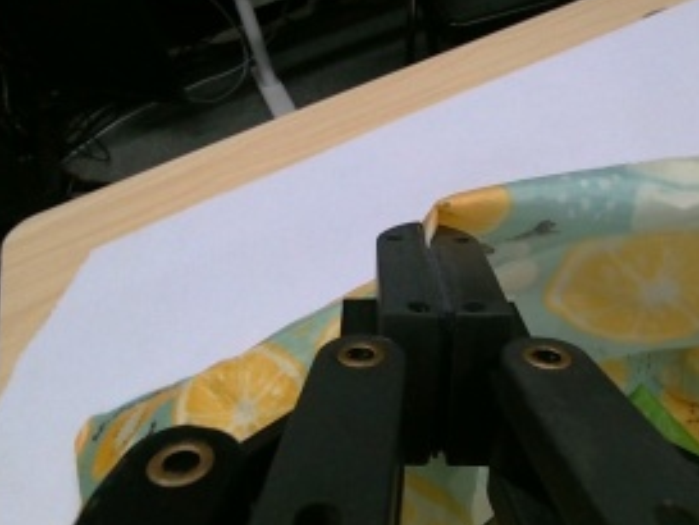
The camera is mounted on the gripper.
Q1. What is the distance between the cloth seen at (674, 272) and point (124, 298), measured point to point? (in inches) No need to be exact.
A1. approximately 11 in

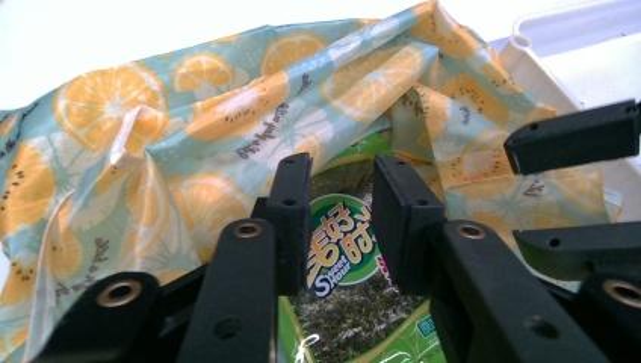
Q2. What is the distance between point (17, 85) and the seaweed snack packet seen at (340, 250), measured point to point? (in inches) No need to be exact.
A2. approximately 10 in

